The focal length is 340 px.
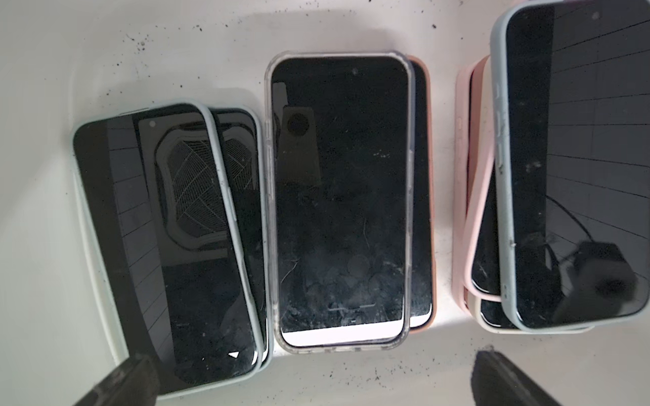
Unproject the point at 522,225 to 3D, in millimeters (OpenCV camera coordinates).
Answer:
(96, 9, 176)

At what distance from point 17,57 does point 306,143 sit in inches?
5.24

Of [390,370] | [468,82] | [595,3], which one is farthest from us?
[390,370]

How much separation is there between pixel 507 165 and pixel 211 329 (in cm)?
17.2

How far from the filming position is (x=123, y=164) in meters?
0.168

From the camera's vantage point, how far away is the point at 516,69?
161 millimetres

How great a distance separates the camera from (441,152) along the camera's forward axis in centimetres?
21.6

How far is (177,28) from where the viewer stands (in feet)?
0.587

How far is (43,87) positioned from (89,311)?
111mm

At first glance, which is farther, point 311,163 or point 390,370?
point 390,370

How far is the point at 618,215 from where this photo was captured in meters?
0.180

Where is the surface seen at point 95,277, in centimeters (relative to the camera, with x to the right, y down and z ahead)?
(-12.8, 3.8, 18.3)

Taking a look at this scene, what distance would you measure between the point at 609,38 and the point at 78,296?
28.9 centimetres

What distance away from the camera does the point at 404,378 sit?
0.239 m

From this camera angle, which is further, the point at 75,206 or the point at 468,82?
the point at 468,82

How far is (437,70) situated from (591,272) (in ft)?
0.418

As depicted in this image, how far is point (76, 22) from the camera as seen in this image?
15.1 cm

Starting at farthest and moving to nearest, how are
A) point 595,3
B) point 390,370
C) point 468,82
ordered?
point 390,370
point 468,82
point 595,3

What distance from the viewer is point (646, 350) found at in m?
0.206

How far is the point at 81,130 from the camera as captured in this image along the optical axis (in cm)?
16.3

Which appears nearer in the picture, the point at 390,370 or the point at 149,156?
the point at 149,156

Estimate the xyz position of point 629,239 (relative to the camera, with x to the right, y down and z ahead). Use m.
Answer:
(0.150, 0.016, 0.183)

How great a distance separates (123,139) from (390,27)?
0.161 meters
